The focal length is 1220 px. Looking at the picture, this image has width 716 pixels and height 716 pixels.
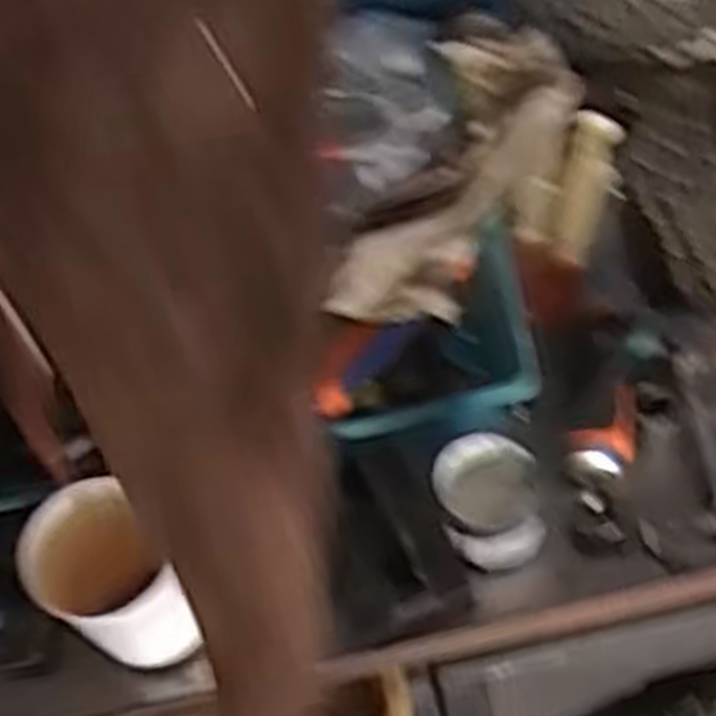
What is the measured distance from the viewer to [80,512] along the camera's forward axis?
58.2 centimetres

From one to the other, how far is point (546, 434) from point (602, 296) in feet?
0.342

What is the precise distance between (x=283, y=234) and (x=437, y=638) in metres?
0.351

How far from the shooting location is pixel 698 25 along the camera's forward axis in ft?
2.591

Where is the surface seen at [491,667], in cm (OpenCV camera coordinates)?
(8.2, 19.1, 73.9)

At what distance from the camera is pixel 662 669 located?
2.657 ft

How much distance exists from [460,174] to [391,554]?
23.7 centimetres

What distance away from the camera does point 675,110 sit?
0.783 metres

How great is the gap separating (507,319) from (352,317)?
0.087 metres

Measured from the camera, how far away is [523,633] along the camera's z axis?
612 millimetres

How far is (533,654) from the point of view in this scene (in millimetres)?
739

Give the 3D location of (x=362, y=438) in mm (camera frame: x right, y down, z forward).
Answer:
(4, 45, 673)

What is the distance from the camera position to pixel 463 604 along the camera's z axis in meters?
0.612

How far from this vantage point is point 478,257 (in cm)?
71.3

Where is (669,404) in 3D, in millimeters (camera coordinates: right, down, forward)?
(172, 26, 658)

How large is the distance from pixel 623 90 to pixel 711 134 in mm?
64

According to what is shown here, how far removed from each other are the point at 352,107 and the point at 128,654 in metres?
0.347

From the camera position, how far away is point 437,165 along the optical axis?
2.422ft
